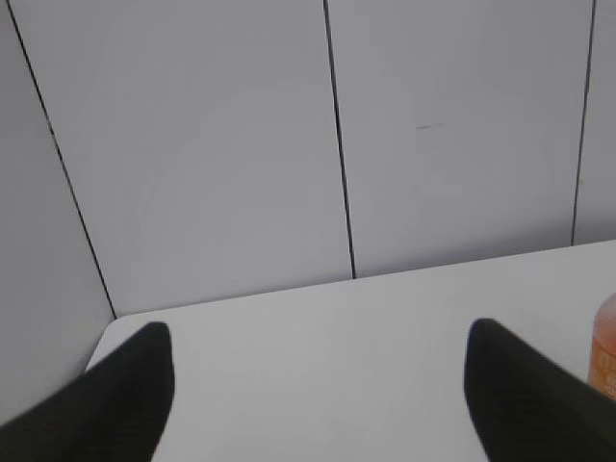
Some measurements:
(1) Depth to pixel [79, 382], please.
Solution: Depth: 8.8 cm.
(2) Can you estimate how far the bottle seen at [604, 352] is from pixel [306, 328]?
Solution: Just about 36.6 cm.
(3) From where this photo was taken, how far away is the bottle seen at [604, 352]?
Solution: That's 33.6 cm.
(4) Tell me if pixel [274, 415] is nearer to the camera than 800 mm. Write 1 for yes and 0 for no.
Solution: 1
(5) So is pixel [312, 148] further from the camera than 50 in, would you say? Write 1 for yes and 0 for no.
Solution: 0
